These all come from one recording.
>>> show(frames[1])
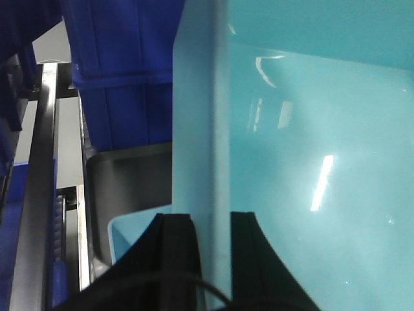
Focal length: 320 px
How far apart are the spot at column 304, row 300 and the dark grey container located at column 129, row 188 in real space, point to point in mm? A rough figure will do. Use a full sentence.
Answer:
Going straight from the spot at column 304, row 300 to the dark grey container located at column 129, row 188 covers 512 mm.
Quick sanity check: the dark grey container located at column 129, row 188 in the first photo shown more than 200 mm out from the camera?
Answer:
yes
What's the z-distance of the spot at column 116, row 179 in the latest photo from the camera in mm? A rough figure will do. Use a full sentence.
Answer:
The estimated depth of the spot at column 116, row 179 in the latest photo from the camera is 575 mm.
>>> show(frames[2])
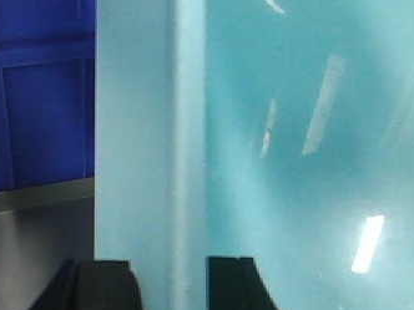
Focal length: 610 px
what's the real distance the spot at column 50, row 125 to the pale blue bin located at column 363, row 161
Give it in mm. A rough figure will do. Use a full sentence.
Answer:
The direct distance between the spot at column 50, row 125 and the pale blue bin located at column 363, row 161 works out to 360 mm.
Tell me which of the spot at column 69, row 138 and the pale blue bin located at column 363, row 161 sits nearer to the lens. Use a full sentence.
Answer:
Looking at the spot at column 69, row 138 and the pale blue bin located at column 363, row 161, the camera sits closer to the pale blue bin located at column 363, row 161.
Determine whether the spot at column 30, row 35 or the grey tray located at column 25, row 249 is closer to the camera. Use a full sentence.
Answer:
Measured from the camera, the closer of the spot at column 30, row 35 and the grey tray located at column 25, row 249 is the spot at column 30, row 35.
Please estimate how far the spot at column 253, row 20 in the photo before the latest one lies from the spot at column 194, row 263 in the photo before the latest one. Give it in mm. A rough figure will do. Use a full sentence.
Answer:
The Euclidean distance from the spot at column 253, row 20 in the photo before the latest one to the spot at column 194, row 263 in the photo before the latest one measures 184 mm.
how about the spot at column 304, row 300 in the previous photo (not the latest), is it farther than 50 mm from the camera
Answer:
yes
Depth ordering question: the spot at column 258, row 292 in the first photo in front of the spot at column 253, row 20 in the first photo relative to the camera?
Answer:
yes
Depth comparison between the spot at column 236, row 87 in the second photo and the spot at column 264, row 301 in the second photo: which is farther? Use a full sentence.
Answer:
Comparing how far the spot at column 236, row 87 in the second photo and the spot at column 264, row 301 in the second photo are from the camera, the farther is the spot at column 236, row 87 in the second photo.
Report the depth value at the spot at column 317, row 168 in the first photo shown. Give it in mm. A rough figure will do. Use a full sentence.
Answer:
The spot at column 317, row 168 in the first photo shown appears at a camera distance of 222 mm.
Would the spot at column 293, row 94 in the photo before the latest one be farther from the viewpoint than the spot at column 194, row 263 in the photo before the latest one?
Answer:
yes
